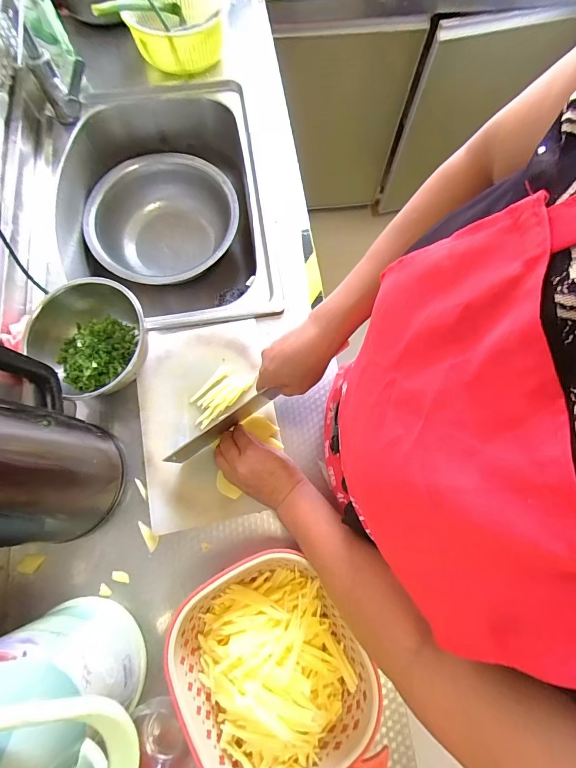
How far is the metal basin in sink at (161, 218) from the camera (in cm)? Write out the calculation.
Edge pixels: (82, 218), (239, 218)
Real span ≈ 35.3 cm
Span in the image = 239 − 82 = 157 px
Focal length ≈ 360 px
Depth = focal length × real span / span in the image = 360 × 35.3 / 157 = 80.9 cm
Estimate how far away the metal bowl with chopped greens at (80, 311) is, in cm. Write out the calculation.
Edge pixels: (23, 339), (147, 339)
Real span ≈ 17.8 cm
Span in the image = 147 − 23 = 124 px
Depth = focal length × real span / span in the image = 360 × 17.8 / 124 = 51.7 cm
